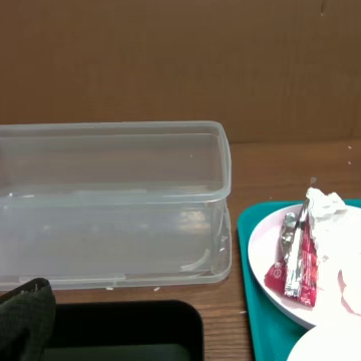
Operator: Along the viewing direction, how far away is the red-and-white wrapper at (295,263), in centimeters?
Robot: 28.6 cm, roughly.
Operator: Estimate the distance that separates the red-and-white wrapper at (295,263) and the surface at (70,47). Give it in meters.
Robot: About 0.475 m, straight-line.
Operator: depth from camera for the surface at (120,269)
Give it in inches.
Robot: 12.6 in from the camera.
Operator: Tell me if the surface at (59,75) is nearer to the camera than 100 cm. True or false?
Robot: True
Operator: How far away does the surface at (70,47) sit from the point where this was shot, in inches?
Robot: Maybe 21.3 in.
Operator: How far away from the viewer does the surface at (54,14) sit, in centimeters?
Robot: Estimated at 51.7 cm.
